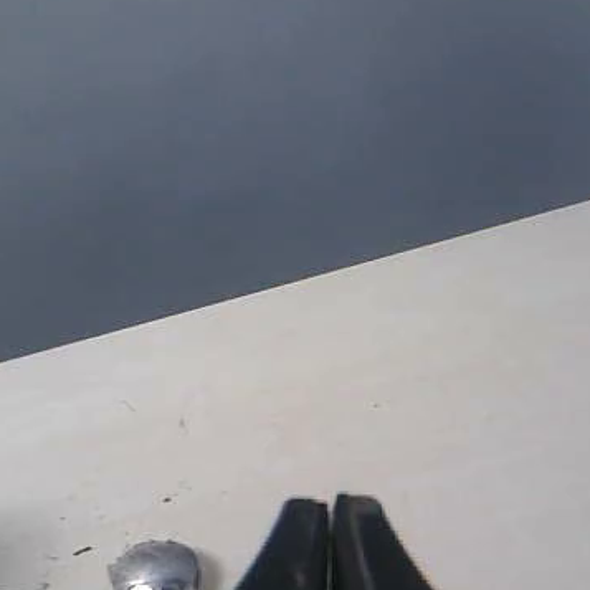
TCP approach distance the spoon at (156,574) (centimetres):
24
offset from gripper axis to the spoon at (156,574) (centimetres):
left by 9, down by 18
